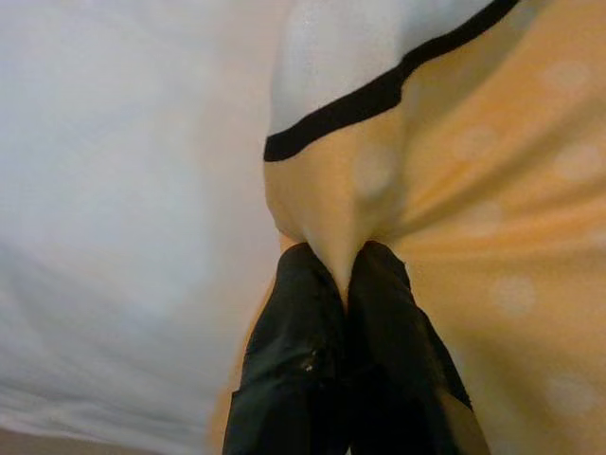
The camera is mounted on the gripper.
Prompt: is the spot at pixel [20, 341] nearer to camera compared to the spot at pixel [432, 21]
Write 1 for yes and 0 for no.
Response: 0

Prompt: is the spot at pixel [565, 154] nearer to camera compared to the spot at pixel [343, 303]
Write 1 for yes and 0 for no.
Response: 0

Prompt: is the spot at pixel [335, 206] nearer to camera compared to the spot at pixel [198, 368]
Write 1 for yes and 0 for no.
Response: 1

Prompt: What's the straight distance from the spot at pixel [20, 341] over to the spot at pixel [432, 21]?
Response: 16.6 cm

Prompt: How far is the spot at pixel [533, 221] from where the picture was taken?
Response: 9.6 cm

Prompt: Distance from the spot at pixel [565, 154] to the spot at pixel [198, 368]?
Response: 12.3 cm

